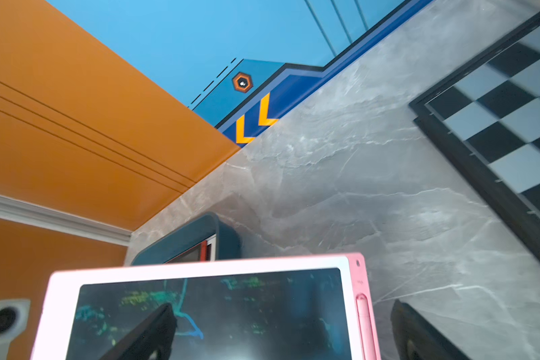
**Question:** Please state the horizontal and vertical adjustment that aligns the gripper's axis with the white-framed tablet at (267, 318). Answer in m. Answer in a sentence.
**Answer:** Move 0.015 meters left and 0.089 meters down.

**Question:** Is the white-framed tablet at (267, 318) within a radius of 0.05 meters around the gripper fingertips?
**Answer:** No.

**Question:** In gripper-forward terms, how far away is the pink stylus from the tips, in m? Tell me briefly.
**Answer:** Around 0.071 meters forward.

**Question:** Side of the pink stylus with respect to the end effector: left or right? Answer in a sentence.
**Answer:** Pretty sure it's right.

